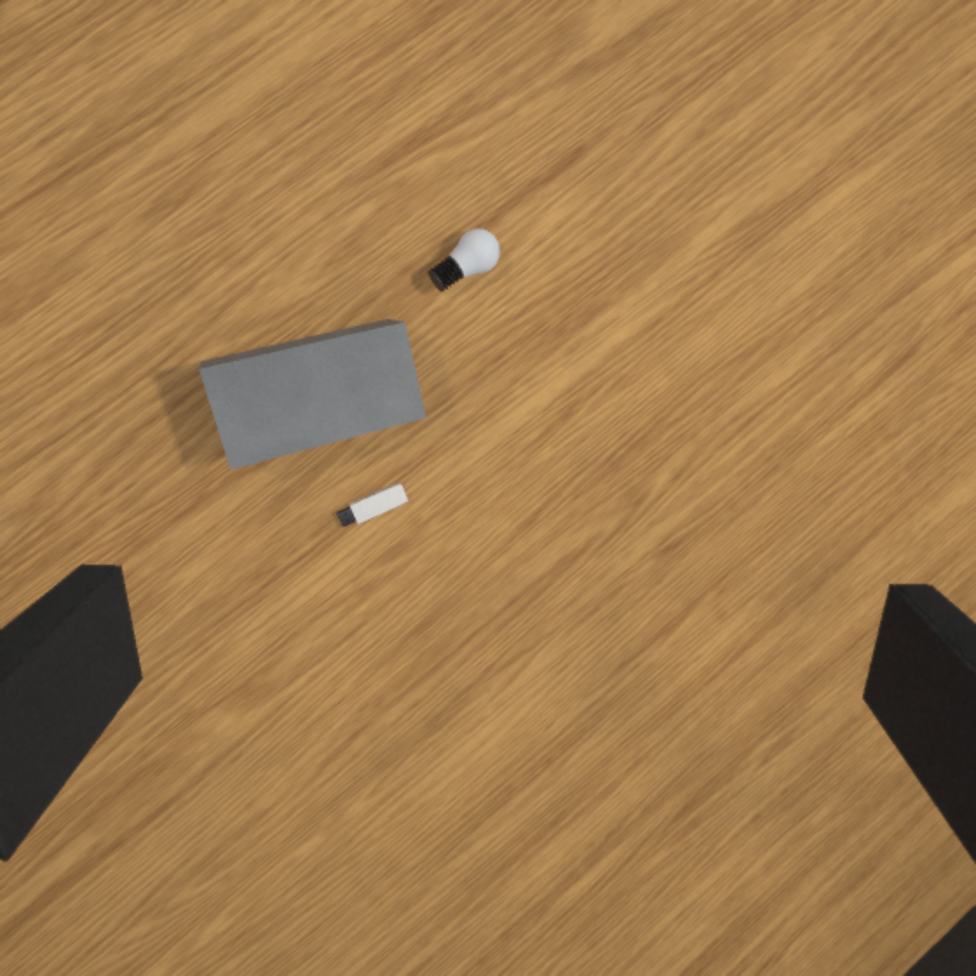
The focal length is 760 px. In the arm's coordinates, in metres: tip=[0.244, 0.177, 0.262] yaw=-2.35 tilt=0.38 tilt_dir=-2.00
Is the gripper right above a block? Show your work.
Block: at (312, 391)
Going straight down, the gripper lands at: (308, 399)
Gap right in the image ≈ 0.001 m
Gap up in the image ≈ 0.004 m
Image right, in the arm's axes = (cos(yaw), sin(yaw)) = (cos(-2.35), sin(-2.35)) = (-0.703, -0.711)
Image up, in the arm's axes = (-sin(yaw), cos(yaw)) = (0.711, -0.703)
Move = gap right × image right + gap up × image up = 0.001 × (-0.703, -0.711) + 0.004 × (0.711, -0.703) = (0.002, -0.004) m
New position = tip + move = (0.244, 0.177) + (0.002, -0.004) = (0.246, 0.173) m
Distance to move = √(0.002² + (-0.004)²) = 0.004 m
Lined up (within 0.02 m)? 0.004 < 0.02, so yes
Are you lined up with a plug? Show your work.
Plug: at (373, 504)
Going straight down, the gripper lands at: (308, 399)
Gap right in the image ≈ 0.031 m
Gap up in the image ≈ -0.055 m
Image right, in the arm's axes = (cos(yaw), sin(yaw)) = (cos(-2.35), sin(-2.35)) = (-0.703, -0.711)
Image up, in the arm's axes = (-sin(yaw), cos(yaw)) = (0.711, -0.703)
Move = gap right × image right + gap up × image up = 0.031 × (-0.703, -0.711) + (-0.055) × (0.711, -0.703) = (-0.061, 0.017) m
New position = tip + move = (0.244, 0.177) + (-0.061, 0.017) = (0.183, 0.194) m
Distance to move = √((-0.061)² + 0.017²) = 0.063 m
Lined up (within 0.02 m)? 0.063 ≥ 0.02, so no
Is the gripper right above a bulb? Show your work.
Bulb: at (467, 258)
Going straight down, the gripper lands at: (308, 399)
Gap right in the image ≈ 0.074 m
Gap up in the image ≈ 0.059 m
Image right, in the arm's axes = (cos(yaw), sin(yaw)) = (cos(-2.35), sin(-2.35)) = (-0.703, -0.711)
Image up, in the arm's axes = (-sin(yaw), cos(yaw)) = (0.711, -0.703)
Move = gap right × image right + gap up × image up = 0.074 × (-0.703, -0.711) + 0.059 × (0.711, -0.703) = (-0.010, -0.094) m
New position = tip + move = (0.244, 0.177) + (-0.010, -0.094) = (0.234, 0.083) m
Distance to move = √((-0.010)² + (-0.094)²) = 0.095 m
Lined up (within 0.02 m)? 0.095 ≥ 0.02, so no
